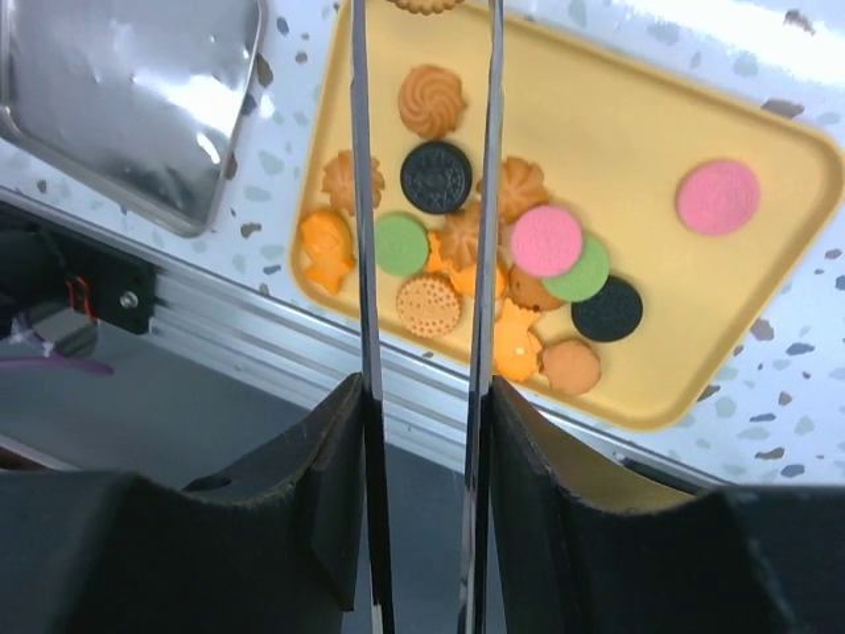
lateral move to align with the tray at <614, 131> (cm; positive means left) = -10.8
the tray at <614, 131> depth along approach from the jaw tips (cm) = 20.1
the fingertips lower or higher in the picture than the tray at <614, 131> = lower
